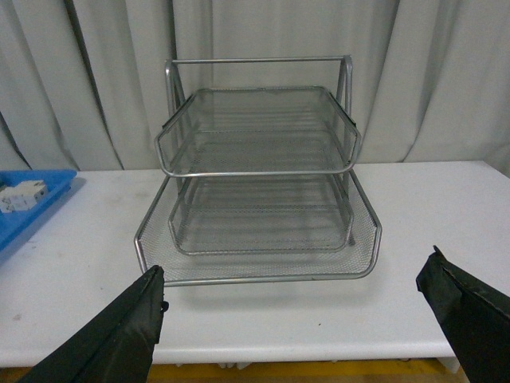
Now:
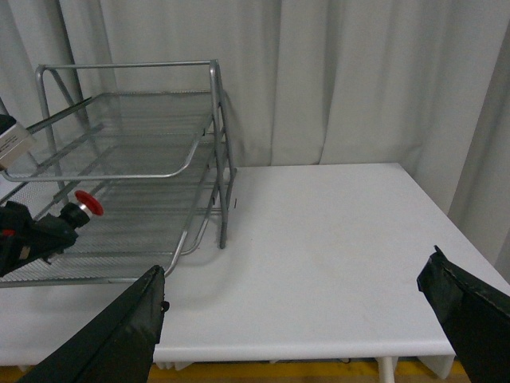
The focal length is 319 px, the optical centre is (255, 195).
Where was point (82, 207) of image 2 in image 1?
moved
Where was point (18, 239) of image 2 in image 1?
moved
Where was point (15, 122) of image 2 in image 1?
moved
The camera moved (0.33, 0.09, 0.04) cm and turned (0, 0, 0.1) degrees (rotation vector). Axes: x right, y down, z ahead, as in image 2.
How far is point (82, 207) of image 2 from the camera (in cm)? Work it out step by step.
In image 1: it moved, so can't triangulate
Estimated depth ≈ 34.8 cm
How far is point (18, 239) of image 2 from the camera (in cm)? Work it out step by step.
In image 1: it moved, so can't triangulate
Estimated depth ≈ 27.7 cm
